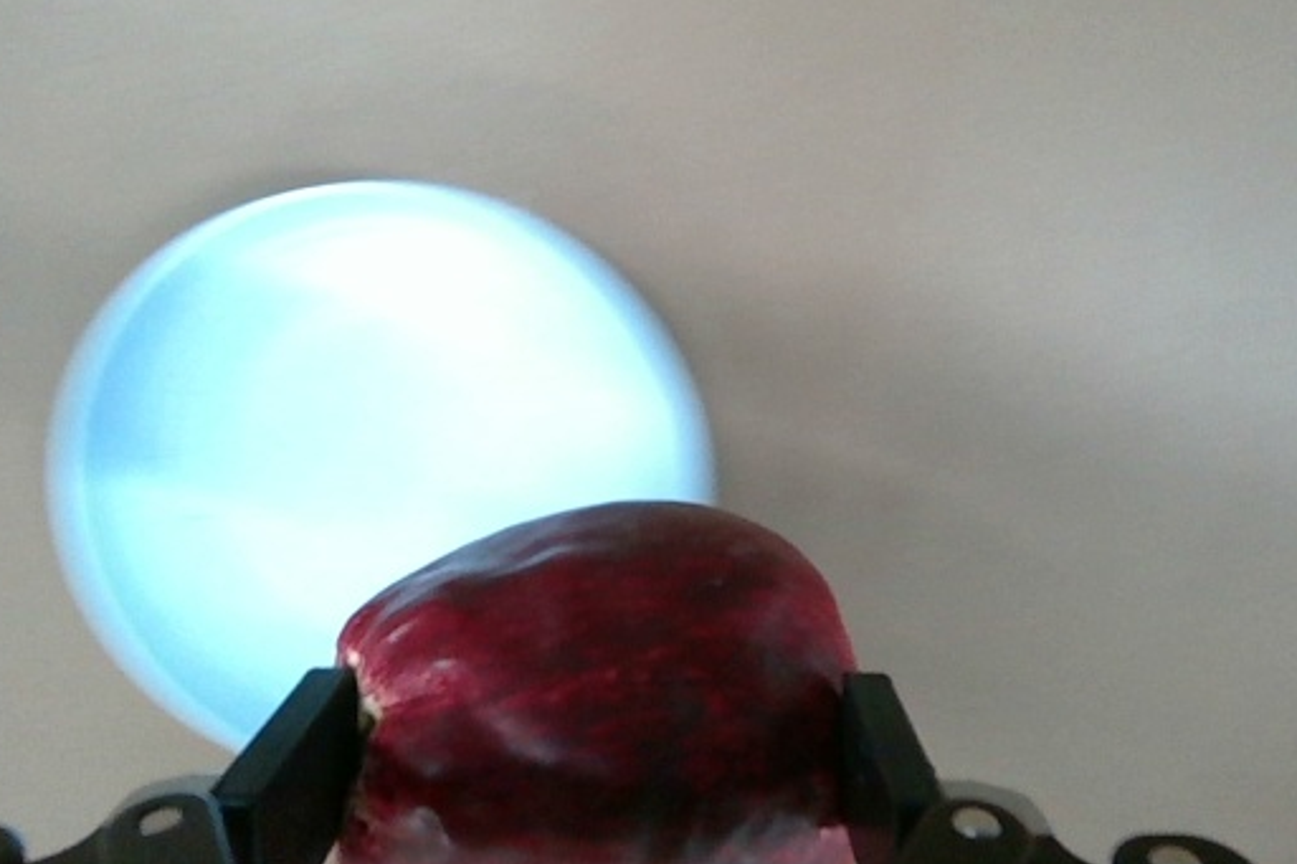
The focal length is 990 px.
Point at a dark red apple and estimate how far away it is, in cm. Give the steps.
Location: (604, 687)
Edges: (373, 730), (834, 730)
Apparent span = 834 - 373 = 461 px
True span ≈ 6.4 cm
Distance = focal length · true span / apparent span = 990 · 6.4 / 461 = 13.7 cm
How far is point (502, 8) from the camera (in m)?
0.31
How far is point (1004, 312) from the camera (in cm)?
33.8
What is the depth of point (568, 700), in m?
0.13
